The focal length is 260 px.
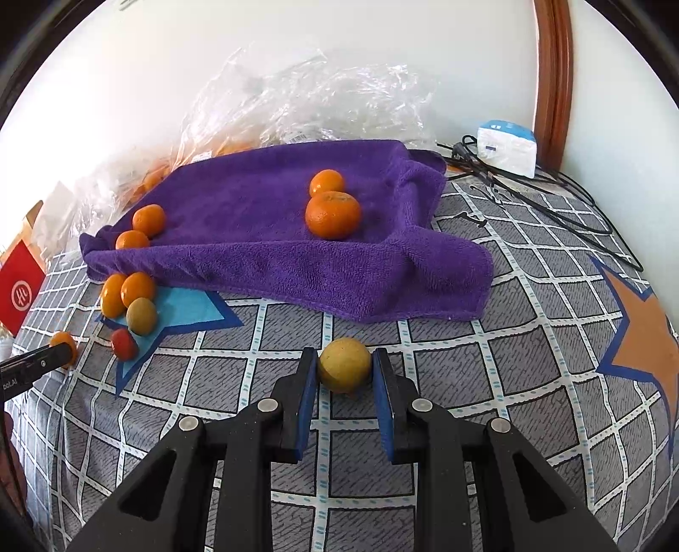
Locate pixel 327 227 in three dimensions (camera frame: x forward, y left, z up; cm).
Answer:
(18.3, 1.2, 4.4)

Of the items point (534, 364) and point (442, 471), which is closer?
point (442, 471)

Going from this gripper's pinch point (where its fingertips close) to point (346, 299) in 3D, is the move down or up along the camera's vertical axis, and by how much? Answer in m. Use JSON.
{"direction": "up", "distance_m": 0.031}

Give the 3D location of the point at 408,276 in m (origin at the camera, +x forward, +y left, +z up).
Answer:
(0.136, -0.034, 0.007)

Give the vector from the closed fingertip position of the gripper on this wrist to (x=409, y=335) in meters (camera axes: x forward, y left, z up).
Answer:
(0.010, -0.034, 0.011)

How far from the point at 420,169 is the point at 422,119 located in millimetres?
216

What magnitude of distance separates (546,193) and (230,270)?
372mm

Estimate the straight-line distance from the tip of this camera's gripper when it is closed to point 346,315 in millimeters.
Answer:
28

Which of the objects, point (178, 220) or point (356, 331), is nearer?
point (356, 331)

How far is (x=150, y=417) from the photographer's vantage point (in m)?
0.110

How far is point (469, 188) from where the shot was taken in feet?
0.799

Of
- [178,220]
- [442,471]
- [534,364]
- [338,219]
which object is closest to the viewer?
[442,471]

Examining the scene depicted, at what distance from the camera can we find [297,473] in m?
0.095

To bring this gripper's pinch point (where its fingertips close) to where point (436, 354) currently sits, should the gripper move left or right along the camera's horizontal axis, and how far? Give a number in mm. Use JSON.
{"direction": "right", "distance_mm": 47}

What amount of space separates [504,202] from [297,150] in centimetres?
24.8

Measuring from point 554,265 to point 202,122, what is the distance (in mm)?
530

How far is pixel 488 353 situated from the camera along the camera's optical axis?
122mm

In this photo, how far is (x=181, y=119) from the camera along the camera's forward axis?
363 millimetres

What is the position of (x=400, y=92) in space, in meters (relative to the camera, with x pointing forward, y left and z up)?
(0.289, -0.080, 0.280)

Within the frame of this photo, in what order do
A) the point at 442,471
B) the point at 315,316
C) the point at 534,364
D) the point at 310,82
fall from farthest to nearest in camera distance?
the point at 310,82, the point at 315,316, the point at 534,364, the point at 442,471

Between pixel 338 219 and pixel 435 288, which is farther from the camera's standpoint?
pixel 338 219

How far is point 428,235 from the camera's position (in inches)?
5.33

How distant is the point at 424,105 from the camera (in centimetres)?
30.9

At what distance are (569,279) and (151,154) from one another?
71.7 centimetres

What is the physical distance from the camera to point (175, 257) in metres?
0.161

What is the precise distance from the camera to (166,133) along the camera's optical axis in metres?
0.377

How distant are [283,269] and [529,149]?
0.346m
